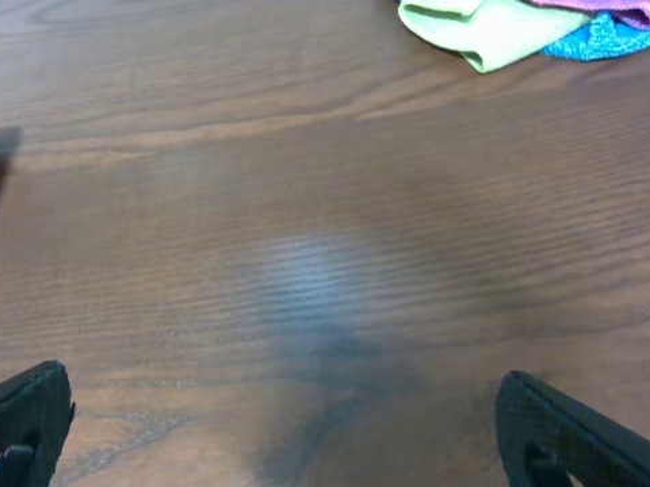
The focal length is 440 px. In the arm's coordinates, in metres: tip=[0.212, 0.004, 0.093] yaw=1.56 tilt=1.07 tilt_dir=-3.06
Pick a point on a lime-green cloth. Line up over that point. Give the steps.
Lime-green cloth: at (496, 31)
Where the gripper would land: (324, 476)
Error right in the picture ≈ 0.134 m
Error up in the picture ≈ 0.265 m
Picture right, in the arm's axes = (cos(yaw), sin(yaw)) = (cos(1.56), sin(1.56)) = (0.011, 1.000)
Picture up, in the arm's axes = (-sin(yaw), cos(yaw)) = (-1.000, 0.011)
Move = error right · picture right + error up · picture up = 0.134 · (0.011, 1.000) + 0.265 · (-1.000, 0.011) = (-0.264, 0.137) m
Goal = tip + move = (0.212, 0.004) + (-0.264, 0.137) = (-0.052, 0.141) m
Length of the move = √((-0.264)² + 0.137²) = 0.297 m
Lined up before the move (within 0.02 m)? 0.297 ≥ 0.02, so no
